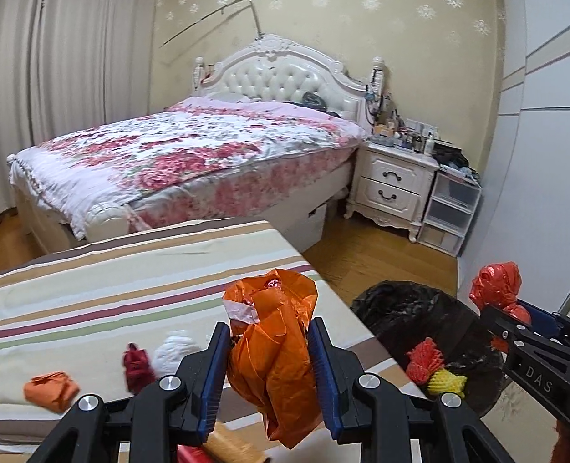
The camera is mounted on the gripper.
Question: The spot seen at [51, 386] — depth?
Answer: 0.143 meters

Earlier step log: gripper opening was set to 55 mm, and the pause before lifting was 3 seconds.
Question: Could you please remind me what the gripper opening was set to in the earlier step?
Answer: 55 mm

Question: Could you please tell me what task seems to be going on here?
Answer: Putting crumpled wads into a bin

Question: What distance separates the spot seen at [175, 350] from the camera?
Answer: 0.182 meters

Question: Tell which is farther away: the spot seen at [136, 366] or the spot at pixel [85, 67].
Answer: The spot at pixel [85, 67]

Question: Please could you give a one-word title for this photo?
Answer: Tidying

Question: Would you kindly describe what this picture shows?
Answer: Black grippers work near a striped surface scattered with colourful crumpled items, with a round black container beside it and a bed with a floral cover in the background.

